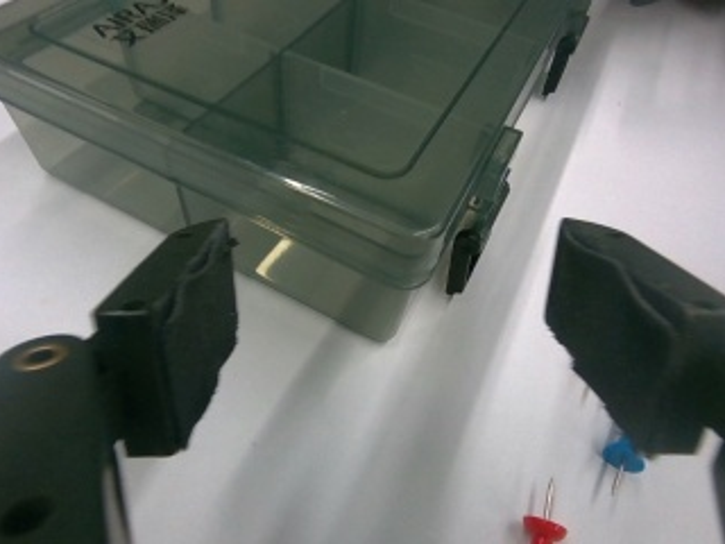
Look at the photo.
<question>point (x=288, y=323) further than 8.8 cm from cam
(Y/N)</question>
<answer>Y</answer>
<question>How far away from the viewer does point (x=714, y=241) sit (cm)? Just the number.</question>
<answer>17</answer>
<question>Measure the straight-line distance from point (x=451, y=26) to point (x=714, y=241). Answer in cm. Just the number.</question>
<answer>12</answer>
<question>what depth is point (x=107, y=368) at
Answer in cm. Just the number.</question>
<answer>7</answer>
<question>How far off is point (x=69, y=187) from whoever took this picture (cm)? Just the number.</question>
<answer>16</answer>
